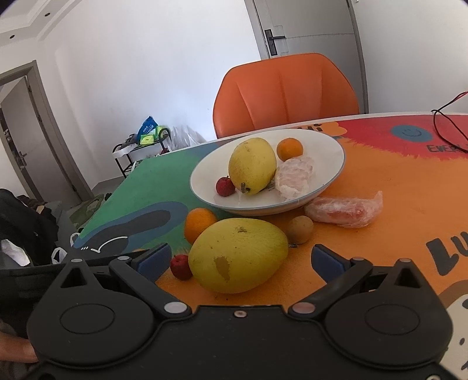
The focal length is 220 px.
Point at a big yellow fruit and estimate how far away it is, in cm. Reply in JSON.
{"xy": [238, 254], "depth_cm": 14.4}
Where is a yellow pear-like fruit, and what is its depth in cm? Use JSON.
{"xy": [253, 166], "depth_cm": 24.5}
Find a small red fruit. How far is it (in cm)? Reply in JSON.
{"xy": [224, 186], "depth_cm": 27.7}
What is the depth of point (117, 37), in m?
1.42
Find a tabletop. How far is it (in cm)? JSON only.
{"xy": [409, 210], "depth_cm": 18.4}
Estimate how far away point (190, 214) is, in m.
0.22
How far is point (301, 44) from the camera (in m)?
1.41
